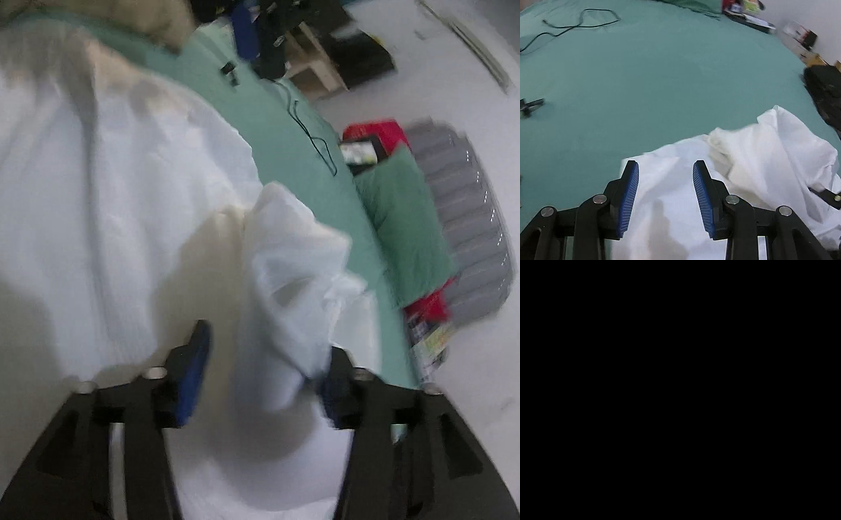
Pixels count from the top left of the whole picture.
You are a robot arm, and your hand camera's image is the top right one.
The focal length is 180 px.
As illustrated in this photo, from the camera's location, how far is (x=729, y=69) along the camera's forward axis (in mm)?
450

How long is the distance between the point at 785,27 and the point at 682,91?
2168 millimetres

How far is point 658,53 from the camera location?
39.8cm

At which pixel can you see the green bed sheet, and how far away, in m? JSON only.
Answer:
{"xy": [638, 72], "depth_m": 0.327}

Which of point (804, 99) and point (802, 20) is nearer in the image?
point (804, 99)

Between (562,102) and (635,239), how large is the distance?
217 millimetres

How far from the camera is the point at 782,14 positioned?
1561 millimetres

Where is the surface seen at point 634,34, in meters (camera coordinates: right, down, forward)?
(-0.123, -0.258, 0.432)

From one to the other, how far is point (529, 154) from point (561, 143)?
1.86 inches

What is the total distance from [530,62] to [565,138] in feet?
0.725

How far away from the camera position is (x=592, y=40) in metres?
0.364

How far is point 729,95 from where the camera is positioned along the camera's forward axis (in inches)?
14.49

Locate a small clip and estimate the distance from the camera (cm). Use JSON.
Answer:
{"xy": [529, 105], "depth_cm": 19.1}

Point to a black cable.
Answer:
(582,23)

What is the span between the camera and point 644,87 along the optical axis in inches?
11.99

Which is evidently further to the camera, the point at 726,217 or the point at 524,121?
the point at 524,121

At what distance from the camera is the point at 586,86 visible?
0.265 metres

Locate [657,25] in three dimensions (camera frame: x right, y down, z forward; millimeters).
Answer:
(-70, -348, 527)

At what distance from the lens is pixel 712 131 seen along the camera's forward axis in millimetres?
286

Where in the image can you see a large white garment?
[770, 148]

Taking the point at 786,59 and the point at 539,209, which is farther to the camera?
the point at 786,59
